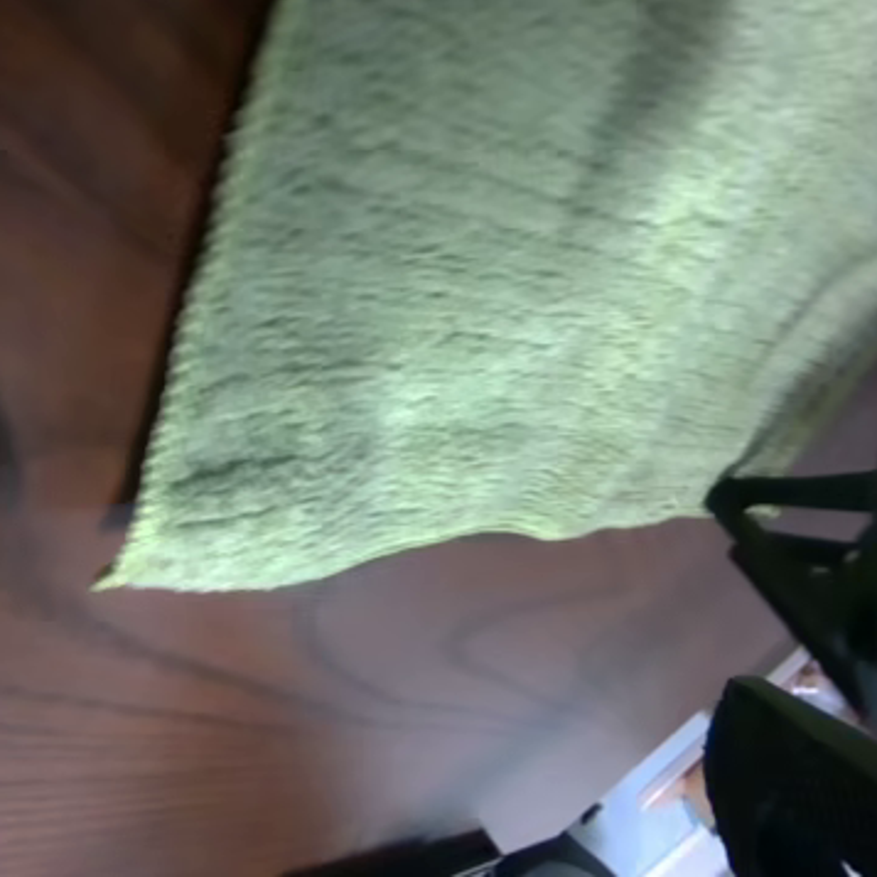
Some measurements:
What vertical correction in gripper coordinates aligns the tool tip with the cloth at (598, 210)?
Up 4.5 cm
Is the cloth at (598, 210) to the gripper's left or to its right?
Right
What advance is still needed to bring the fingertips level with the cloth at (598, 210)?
Approx. 8.1 cm
